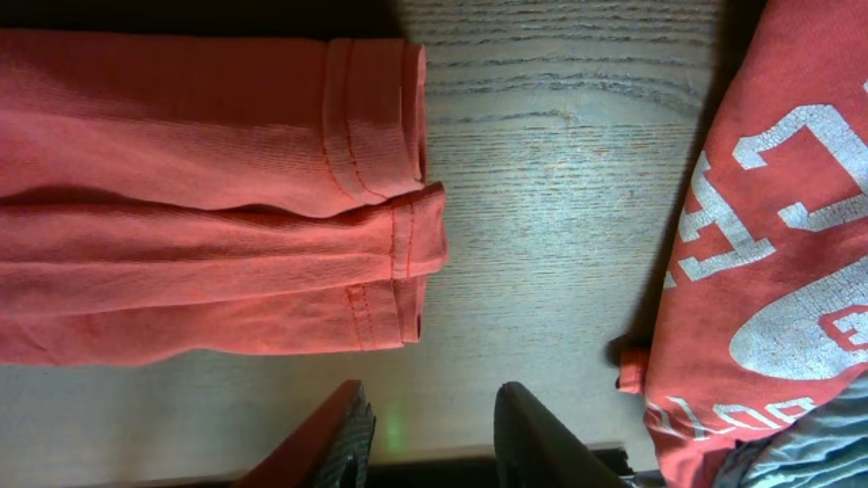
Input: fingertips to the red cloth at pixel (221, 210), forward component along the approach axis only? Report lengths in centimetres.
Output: about 5.3 centimetres
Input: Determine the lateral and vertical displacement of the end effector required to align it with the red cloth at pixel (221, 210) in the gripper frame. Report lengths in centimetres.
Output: 6.3 centimetres left; 2.5 centimetres up
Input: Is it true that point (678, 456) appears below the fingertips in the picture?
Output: yes
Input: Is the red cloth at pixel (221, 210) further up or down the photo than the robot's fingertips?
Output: up
